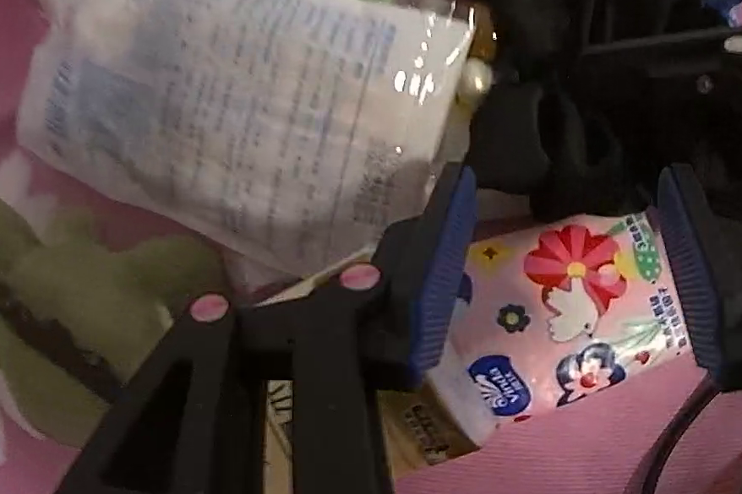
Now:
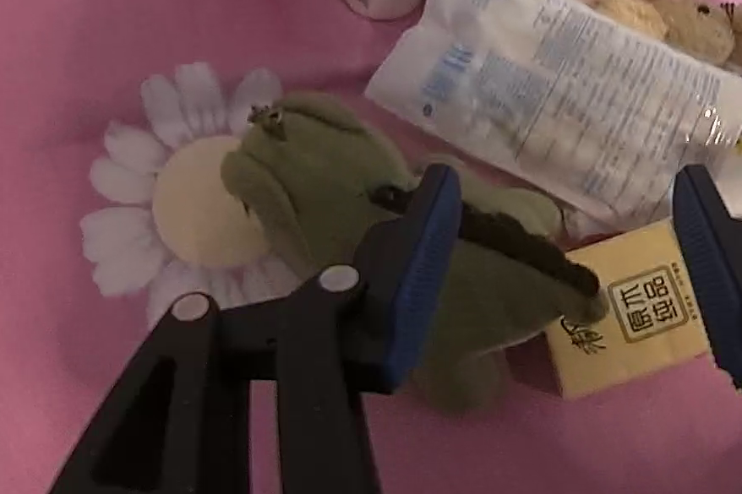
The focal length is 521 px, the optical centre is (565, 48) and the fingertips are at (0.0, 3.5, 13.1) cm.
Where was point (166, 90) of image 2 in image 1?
out of view
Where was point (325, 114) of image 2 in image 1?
out of view
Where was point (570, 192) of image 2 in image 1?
[220, 231]
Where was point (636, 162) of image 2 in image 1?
[277, 184]
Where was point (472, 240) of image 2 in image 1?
[41, 350]
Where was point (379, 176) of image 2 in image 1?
out of view
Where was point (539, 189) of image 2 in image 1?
[189, 231]
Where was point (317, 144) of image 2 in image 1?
out of view
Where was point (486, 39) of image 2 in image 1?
[81, 43]
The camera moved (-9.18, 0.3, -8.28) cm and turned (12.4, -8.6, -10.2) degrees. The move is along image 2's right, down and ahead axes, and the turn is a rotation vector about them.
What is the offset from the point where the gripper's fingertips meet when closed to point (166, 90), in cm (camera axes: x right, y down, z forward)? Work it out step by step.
In image 1: out of view, so can't triangulate
Estimated depth: about 18.0 cm
Right of the camera: about -17.7 cm
Down from the camera: about 1.9 cm
From the fingertips = (right, down, depth) - fingertips = (-17.7, 1.9, 18.0) - (0.0, 3.5, 13.1) = (-17.7, -1.6, 4.9) cm
Between the fingers? no
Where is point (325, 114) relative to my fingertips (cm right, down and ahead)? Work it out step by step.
In image 1: out of view, so can't triangulate
Estimated depth: about 15.0 cm
Right of the camera: about -7.5 cm
Down from the camera: about 2.1 cm
From the fingertips = (right, down, depth) - fingertips = (-7.5, 2.1, 15.0) - (0.0, 3.5, 13.1) = (-7.5, -1.4, 1.9) cm
Between the fingers? no
